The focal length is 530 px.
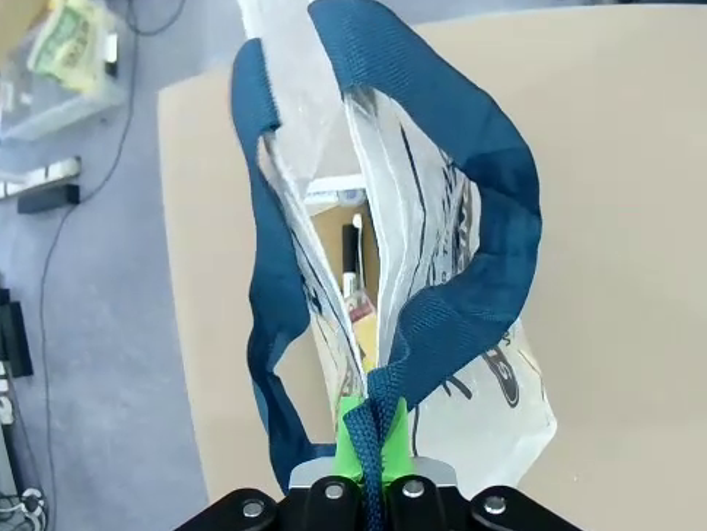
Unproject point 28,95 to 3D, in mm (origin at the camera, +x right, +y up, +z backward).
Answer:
(-1110, 595, -1511)

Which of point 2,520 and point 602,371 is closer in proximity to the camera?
point 602,371

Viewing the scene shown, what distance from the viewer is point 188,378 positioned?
575 millimetres

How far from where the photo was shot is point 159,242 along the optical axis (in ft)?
4.827

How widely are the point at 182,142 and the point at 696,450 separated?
65.4cm

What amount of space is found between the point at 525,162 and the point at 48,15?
1659 millimetres

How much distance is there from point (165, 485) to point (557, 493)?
1.362 m

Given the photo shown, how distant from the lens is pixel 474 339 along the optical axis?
0.155m

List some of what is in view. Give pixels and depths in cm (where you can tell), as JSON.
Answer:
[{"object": "flat brown packet", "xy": [336, 234]}, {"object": "navy strap handles", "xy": [499, 235], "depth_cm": 16.4}]

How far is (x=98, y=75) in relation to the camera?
140.4 cm

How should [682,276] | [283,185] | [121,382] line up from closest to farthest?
[283,185]
[682,276]
[121,382]

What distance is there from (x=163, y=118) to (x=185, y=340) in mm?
255

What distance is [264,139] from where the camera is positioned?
0.453 ft

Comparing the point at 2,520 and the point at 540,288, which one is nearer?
the point at 540,288

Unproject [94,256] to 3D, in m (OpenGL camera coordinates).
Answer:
(-0.815, 0.041, -1.530)

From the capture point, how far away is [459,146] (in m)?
0.152

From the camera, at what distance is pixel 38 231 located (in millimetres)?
1588

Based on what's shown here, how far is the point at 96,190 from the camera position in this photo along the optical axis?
152.3 centimetres
